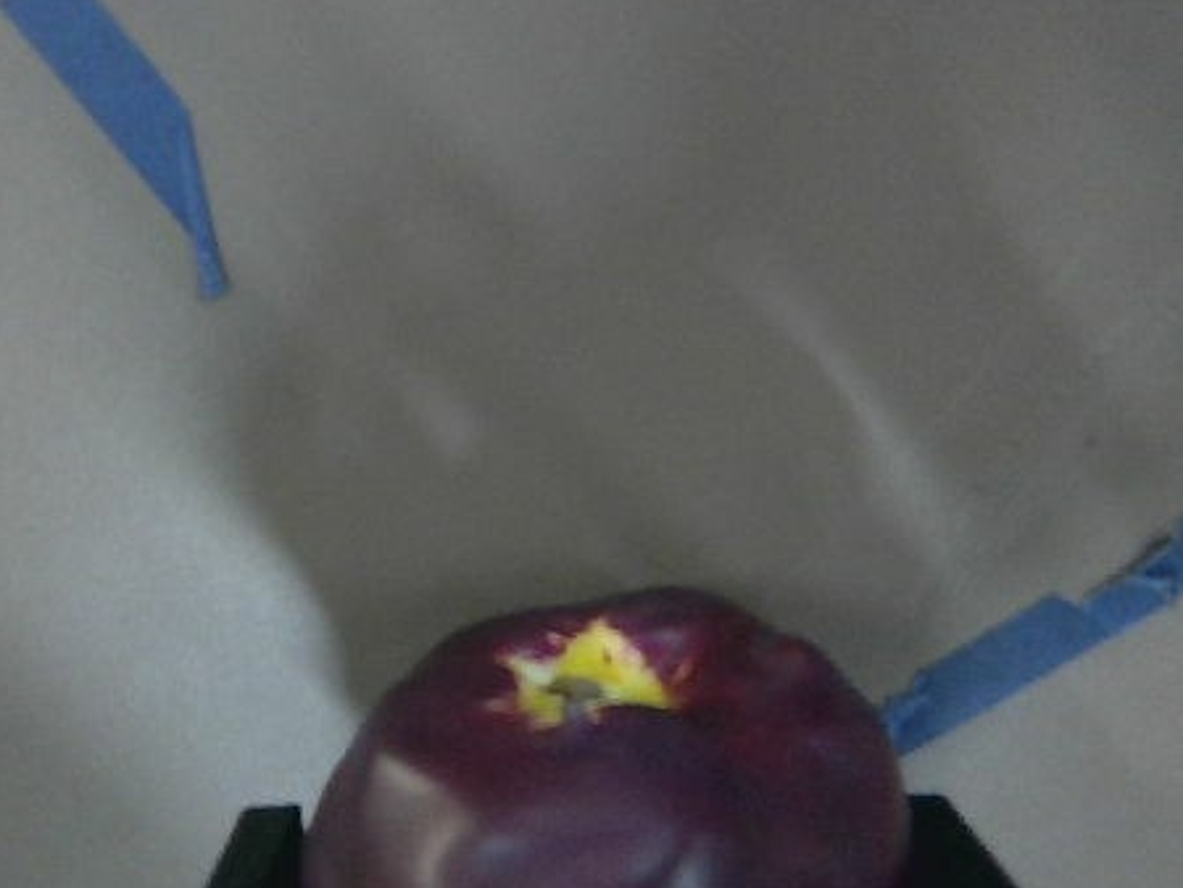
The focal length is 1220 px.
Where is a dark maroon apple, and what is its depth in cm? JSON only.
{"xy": [617, 820], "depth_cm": 11.9}
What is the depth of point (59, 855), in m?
0.180
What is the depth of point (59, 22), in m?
0.141
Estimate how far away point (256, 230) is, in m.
0.147
